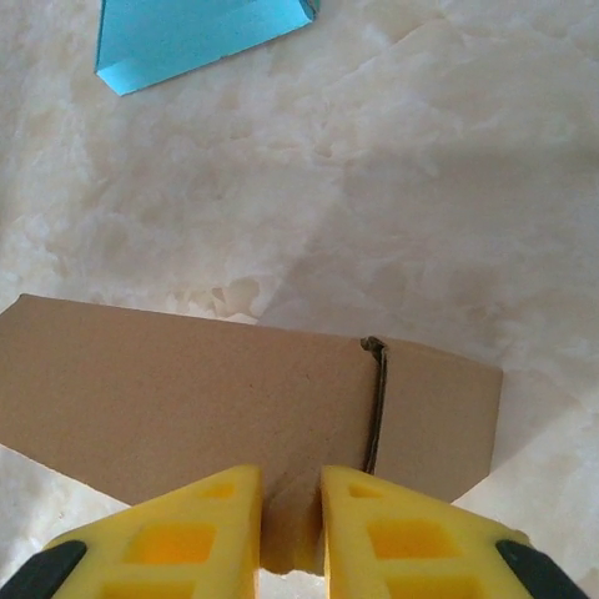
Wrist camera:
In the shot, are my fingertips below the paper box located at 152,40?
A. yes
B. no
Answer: A.
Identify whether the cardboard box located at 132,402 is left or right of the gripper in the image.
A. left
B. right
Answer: A.
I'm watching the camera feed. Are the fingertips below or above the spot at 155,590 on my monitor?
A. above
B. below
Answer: A.
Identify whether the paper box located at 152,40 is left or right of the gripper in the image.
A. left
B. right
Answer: A.
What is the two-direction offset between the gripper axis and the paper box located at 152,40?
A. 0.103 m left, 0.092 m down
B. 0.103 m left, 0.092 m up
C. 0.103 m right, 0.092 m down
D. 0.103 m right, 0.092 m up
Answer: B.
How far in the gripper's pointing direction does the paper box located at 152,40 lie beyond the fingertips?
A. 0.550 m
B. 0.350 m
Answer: B.
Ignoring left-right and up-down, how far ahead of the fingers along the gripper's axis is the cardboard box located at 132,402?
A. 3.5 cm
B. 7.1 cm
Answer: A.
